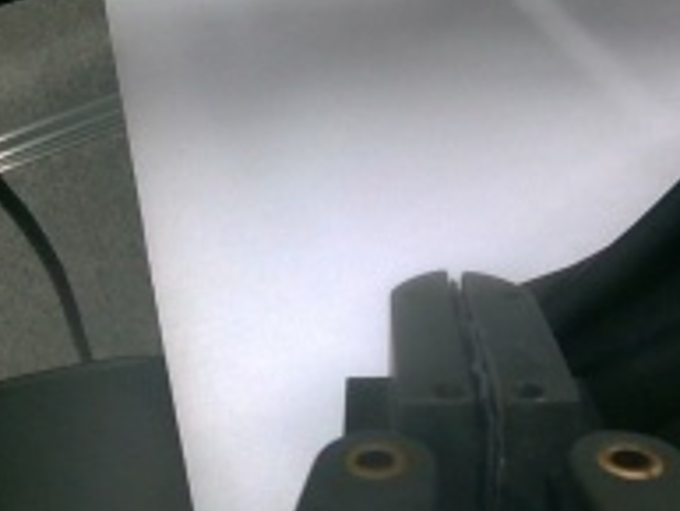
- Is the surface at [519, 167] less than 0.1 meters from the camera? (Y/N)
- N.
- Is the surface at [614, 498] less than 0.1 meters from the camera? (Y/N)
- Y.
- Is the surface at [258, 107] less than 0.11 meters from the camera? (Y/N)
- N.
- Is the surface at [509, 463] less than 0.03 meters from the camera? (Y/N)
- N.
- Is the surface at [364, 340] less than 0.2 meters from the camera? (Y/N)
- Y.
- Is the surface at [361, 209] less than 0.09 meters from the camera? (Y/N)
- N.
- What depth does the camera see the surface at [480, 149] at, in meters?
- Close to 0.192 meters.
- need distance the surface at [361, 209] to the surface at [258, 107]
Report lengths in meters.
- Roughly 0.050 meters in a straight line.
